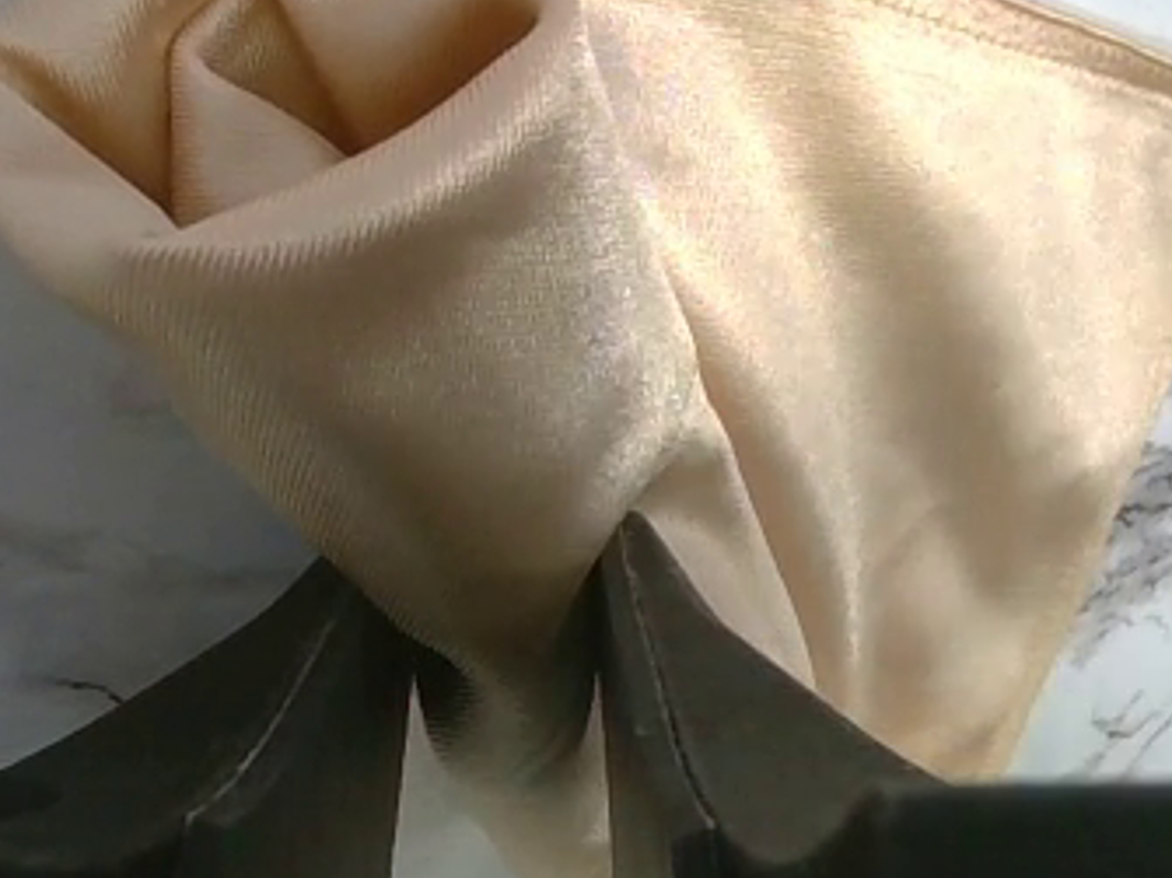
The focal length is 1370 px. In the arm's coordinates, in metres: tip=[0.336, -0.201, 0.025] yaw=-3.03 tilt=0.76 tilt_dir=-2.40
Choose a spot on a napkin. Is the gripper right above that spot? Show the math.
Napkin: at (589, 250)
Going straight down, the gripper lands at: (453, 504)
Error right in the picture ≈ -0.002 m
Error up in the picture ≈ 0.039 m
Picture right, in the arm's axes = (cos(yaw), sin(yaw)) = (cos(-3.03), sin(-3.03)) = (-0.994, -0.111)
Picture up, in the arm's axes = (-sin(yaw), cos(yaw)) = (0.111, -0.994)
Move = error right * picture right + error up * picture up = -0.002 * (-0.994, -0.111) + 0.039 * (0.111, -0.994) = (0.006, -0.039) m
Target = tip + move = (0.336, -0.201) + (0.006, -0.039) = (0.342, -0.240) m
Distance to move = sqrt(0.006^2 + (-0.039)^2) = 0.039 m
Lined up (within 0.02 m)? 0.039 >= 0.02, so no
